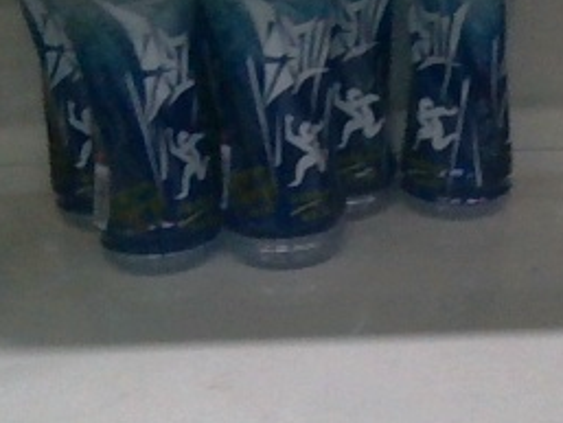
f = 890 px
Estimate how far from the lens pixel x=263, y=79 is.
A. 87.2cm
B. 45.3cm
B.
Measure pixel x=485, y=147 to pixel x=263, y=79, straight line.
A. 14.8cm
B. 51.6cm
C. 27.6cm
A.
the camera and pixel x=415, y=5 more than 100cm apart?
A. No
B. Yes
A.
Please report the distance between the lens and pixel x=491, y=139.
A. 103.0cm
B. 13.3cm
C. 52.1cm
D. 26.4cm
C.
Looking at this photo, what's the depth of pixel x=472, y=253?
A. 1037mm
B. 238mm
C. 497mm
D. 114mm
C.
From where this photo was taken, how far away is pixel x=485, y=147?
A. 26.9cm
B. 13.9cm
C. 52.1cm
C.
